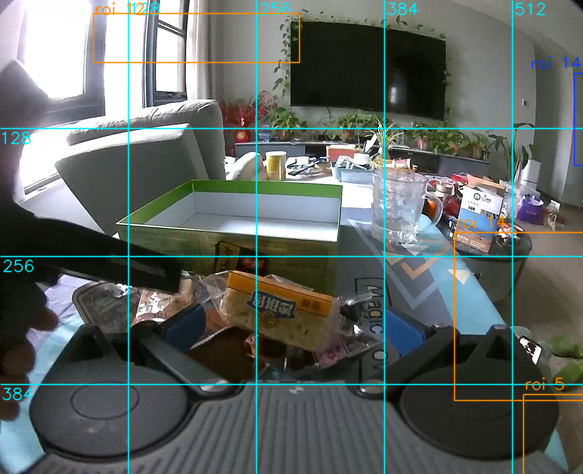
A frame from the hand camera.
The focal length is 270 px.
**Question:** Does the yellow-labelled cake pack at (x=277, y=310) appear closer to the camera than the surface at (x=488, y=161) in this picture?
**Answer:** Yep.

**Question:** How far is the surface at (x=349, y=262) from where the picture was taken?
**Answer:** 0.349 m.

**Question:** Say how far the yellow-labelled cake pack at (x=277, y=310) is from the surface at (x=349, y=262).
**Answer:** 0.217 m.

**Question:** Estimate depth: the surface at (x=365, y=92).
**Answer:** 2.300 m.

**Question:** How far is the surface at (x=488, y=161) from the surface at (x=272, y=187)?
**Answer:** 2.900 m.

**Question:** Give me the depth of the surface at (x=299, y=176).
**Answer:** 1.169 m.

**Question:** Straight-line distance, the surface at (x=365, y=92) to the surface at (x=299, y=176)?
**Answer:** 1.764 m.

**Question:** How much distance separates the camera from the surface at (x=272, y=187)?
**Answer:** 0.453 m.

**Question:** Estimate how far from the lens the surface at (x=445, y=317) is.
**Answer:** 0.247 m.

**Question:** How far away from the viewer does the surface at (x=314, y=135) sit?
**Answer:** 2.534 m.

